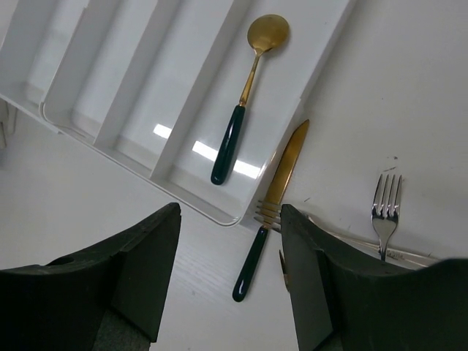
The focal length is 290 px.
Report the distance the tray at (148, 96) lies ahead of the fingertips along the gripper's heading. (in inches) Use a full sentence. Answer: The tray at (148, 96) lies ahead of the gripper tips, along the gripper axis, by 7.8 inches.
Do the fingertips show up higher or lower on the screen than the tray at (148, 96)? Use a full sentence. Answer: The fingertips are lower in the frame.
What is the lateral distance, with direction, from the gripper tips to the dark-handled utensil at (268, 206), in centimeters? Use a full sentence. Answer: Taken left-right from the claw, the dark-handled utensil at (268, 206) is located 3.4 centimeters to the right.
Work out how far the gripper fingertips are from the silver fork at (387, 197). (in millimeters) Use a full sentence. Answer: The gap from the gripper tips to the silver fork at (387, 197) is around 180 millimeters.
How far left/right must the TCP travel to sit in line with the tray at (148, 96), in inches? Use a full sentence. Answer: With respect to the gripper tips, the lateral displacement of the tray at (148, 96) is 4.0 inches to the left.
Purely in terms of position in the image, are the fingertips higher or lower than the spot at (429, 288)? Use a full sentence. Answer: The fingertips are higher in the image.
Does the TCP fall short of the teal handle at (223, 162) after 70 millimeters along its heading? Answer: yep
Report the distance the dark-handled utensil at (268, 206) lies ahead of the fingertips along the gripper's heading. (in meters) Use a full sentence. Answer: Depth-wise, along the approach, the dark-handled utensil at (268, 206) lies in front of the fingers by 0.080 meters.
